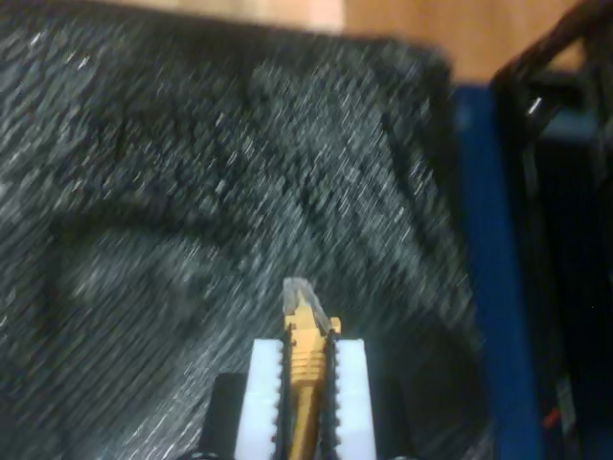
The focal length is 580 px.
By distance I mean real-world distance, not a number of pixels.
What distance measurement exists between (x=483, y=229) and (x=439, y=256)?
52 millimetres

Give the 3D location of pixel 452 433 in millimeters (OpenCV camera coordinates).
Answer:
(112, 166, 474)

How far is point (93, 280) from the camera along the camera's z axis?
418 mm

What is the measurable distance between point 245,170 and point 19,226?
0.167m

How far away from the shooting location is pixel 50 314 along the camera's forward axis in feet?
1.331

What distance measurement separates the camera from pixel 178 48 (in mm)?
467

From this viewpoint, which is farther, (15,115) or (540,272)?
(540,272)

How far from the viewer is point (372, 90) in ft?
1.678

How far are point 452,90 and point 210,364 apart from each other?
32.3 centimetres

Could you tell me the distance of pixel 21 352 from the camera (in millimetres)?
396

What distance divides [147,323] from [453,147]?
30.2cm

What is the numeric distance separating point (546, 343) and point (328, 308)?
20.2 centimetres

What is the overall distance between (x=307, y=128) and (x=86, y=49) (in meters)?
0.180

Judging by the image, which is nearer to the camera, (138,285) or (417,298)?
(138,285)

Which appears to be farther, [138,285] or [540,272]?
[540,272]

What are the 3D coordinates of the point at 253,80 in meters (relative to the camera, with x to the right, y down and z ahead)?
(-0.050, -0.121, 0.482)

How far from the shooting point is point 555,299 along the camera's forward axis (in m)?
0.526

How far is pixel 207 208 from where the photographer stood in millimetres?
452

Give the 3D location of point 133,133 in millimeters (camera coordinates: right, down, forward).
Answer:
(-136, -71, 445)

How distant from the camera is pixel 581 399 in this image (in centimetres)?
51.4

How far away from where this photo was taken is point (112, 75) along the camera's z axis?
0.448 metres
